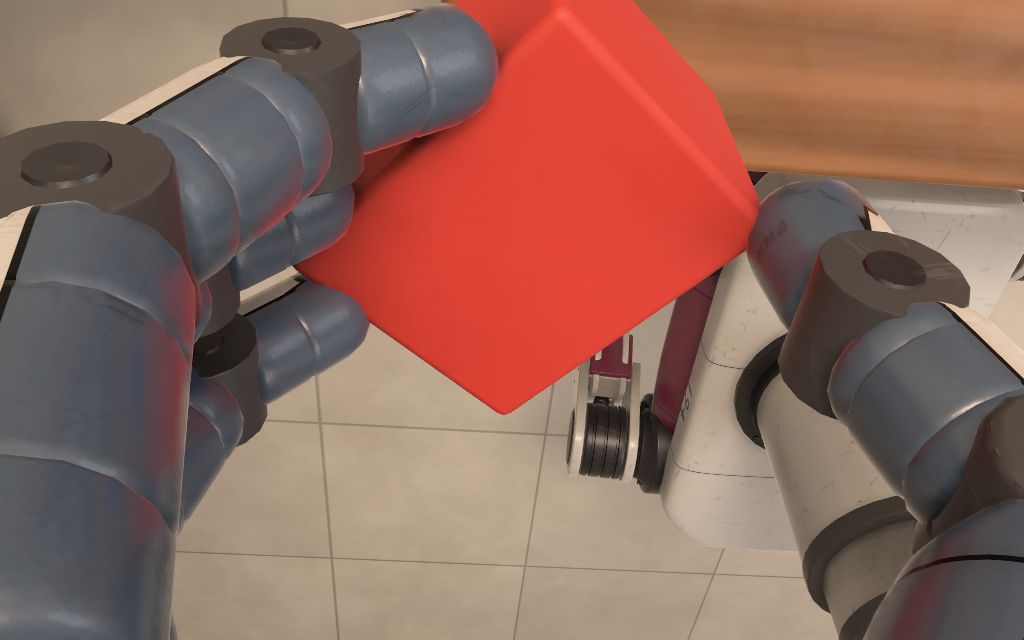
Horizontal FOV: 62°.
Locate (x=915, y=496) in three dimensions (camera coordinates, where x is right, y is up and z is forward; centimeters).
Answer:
(4.7, -2.0, 9.9)

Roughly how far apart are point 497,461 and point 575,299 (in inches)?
65.62

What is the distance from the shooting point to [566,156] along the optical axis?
0.409 feet

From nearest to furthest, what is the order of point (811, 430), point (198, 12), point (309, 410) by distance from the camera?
point (811, 430)
point (198, 12)
point (309, 410)

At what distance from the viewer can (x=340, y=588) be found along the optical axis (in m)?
2.066

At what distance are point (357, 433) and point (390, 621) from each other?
68.5 centimetres

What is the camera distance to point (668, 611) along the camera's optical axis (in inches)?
84.24

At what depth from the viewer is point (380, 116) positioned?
104 millimetres

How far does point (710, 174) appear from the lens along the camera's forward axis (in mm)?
127

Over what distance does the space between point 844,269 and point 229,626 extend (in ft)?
7.628

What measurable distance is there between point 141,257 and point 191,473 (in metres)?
0.054

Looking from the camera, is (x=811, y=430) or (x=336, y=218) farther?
(x=811, y=430)

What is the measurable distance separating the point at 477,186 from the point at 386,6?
3.765ft

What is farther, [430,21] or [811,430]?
[811,430]

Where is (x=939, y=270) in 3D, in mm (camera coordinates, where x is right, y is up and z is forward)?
(56, 7, 113)

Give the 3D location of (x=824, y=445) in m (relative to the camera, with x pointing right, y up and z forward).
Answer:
(0.272, -0.109, 0.747)

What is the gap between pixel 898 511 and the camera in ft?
2.188

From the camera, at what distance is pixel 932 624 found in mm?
74

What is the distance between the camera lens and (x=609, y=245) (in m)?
0.135

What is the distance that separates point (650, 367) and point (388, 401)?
508mm

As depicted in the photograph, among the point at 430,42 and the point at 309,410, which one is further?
the point at 309,410

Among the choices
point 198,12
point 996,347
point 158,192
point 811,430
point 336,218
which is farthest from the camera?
point 198,12

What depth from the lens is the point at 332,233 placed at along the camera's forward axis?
0.127m
